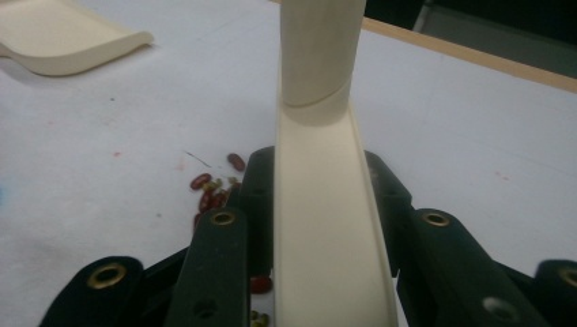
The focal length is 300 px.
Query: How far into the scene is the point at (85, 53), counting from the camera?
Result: 24.2 cm
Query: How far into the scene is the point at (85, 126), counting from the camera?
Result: 20.9 cm
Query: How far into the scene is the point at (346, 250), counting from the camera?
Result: 7.2 cm
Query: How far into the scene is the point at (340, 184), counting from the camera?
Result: 8.4 cm
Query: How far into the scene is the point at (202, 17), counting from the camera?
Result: 35.0 cm
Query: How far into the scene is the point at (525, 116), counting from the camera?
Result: 27.9 cm
